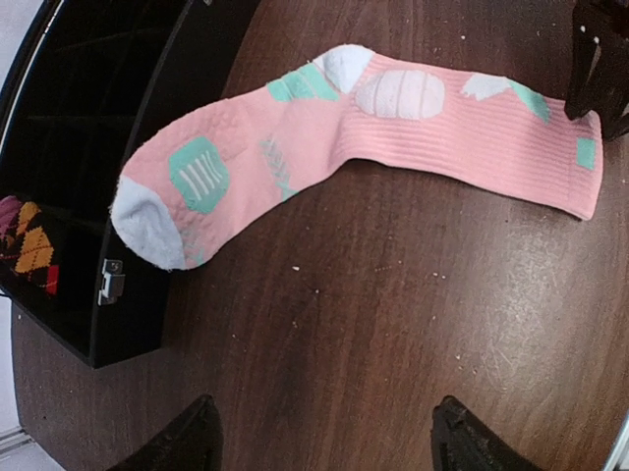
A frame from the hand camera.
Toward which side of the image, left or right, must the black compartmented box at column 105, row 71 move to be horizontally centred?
right

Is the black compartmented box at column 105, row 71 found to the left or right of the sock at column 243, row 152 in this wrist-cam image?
left

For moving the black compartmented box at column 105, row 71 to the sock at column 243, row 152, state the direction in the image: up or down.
down

